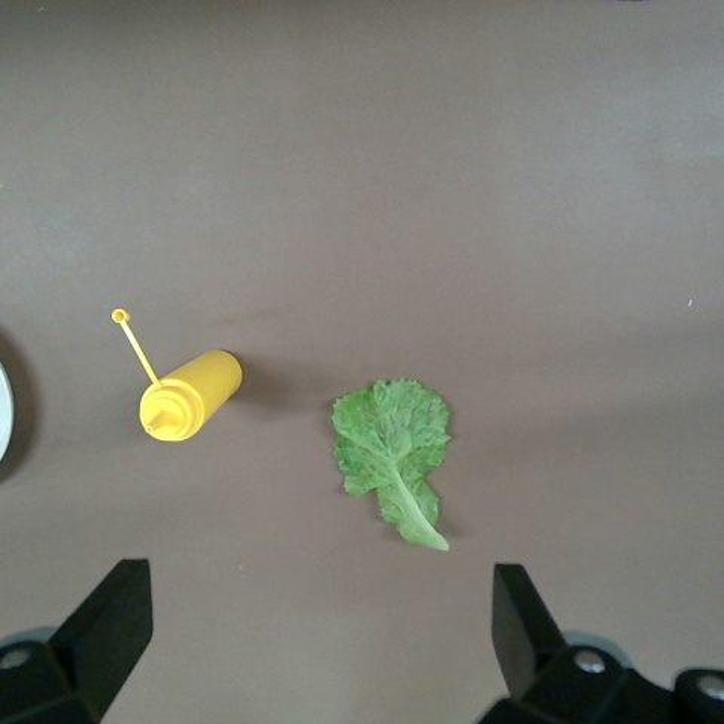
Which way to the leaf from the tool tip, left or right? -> right
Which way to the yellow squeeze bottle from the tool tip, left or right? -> left
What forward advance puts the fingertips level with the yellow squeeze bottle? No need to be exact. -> 25 centimeters
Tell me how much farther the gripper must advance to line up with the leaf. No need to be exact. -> 38 centimeters
